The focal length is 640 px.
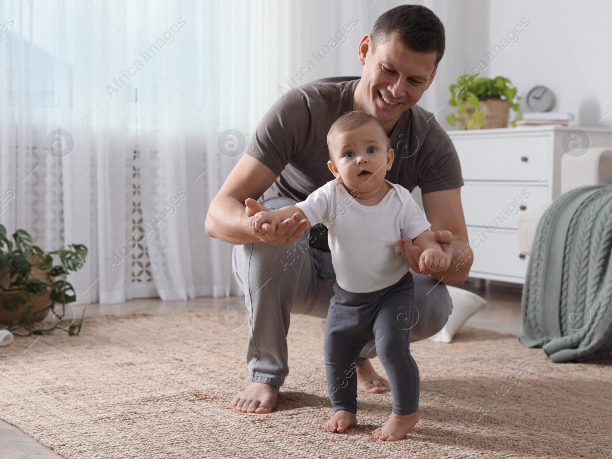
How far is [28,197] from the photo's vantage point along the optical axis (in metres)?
2.60

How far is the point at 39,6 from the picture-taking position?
2556mm

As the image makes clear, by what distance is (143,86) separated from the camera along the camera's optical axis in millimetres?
2797

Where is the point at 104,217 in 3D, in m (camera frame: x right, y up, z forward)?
(-0.85, 0.05, 2.72)

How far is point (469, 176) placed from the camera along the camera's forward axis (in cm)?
305

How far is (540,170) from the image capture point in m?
2.75

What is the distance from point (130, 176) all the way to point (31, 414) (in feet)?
5.34

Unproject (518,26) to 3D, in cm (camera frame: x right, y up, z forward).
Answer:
(114, 110, 343)

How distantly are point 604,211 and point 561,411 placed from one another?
2.50 feet

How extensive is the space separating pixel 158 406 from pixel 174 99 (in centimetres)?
179

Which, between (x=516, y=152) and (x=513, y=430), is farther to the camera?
(x=516, y=152)

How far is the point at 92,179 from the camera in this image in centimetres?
272

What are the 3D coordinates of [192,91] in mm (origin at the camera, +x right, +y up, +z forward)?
(-512, 623, 2899)

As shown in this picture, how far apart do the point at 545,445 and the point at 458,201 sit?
21.1 inches

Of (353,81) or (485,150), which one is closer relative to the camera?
(353,81)

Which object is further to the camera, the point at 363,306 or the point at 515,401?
the point at 515,401

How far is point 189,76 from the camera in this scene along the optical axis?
9.49ft

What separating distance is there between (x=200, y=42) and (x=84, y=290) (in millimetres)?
1212

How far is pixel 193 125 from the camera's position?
9.65 ft

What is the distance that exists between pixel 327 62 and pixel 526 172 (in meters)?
1.12

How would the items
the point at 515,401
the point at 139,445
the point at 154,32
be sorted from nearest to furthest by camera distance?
the point at 139,445
the point at 515,401
the point at 154,32

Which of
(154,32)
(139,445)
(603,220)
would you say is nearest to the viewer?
(139,445)

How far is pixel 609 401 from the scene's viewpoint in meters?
1.45
